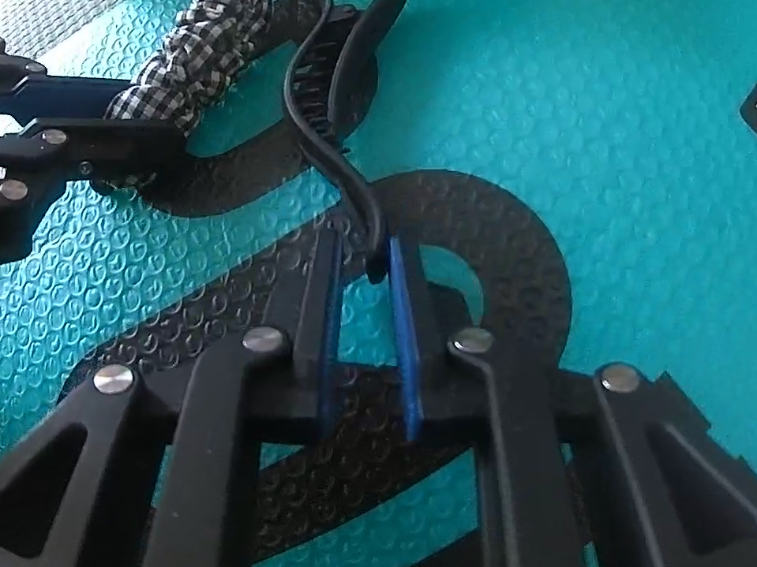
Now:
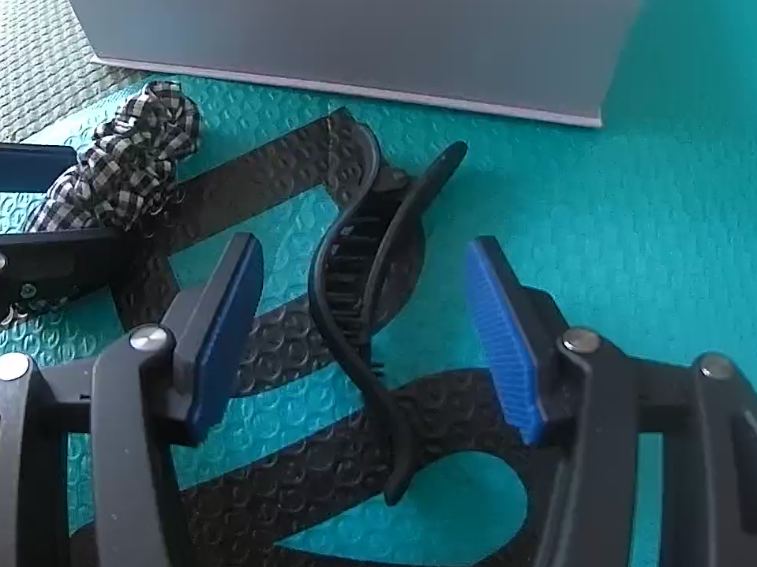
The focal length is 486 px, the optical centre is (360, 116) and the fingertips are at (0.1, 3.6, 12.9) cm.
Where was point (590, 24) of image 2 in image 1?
out of view
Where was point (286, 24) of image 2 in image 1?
out of view
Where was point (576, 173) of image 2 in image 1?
[513, 11]
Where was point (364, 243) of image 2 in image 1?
[323, 65]
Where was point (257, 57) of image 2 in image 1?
out of view
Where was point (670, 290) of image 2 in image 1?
[612, 105]
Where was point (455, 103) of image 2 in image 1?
out of view
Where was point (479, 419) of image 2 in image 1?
[430, 216]
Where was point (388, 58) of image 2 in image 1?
out of view
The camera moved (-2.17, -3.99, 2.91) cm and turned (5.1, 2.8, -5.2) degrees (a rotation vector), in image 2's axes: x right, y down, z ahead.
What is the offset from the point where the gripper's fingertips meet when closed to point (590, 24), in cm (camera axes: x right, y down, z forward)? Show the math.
In image 1: out of view, so can't triangulate
Estimated depth ≈ 13.8 cm
Right of the camera ≈ 7.2 cm
Down from the camera ≈ -2.9 cm
From the fingertips = (right, down, depth) - fingertips = (7.2, -2.9, 13.8) - (0.1, 3.6, 12.9) = (7.1, -6.5, 0.9) cm
Between the fingers? no
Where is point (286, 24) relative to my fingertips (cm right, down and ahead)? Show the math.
In image 1: out of view, so can't triangulate
Estimated depth ≈ 16.8 cm
Right of the camera = (x - centre x) * depth / focal length = (286 - 360) * 16.8 / 486 = -2.6 cm
Down from the camera = (y - centre y) * depth / focal length = (24 - 116) * 16.8 / 486 = -3.2 cm
From the fingertips = (right, down, depth) - fingertips = (-2.6, -3.2, 16.8) - (0.1, 3.6, 12.9) = (-2.7, -6.8, 3.9) cm
Between the fingers? no
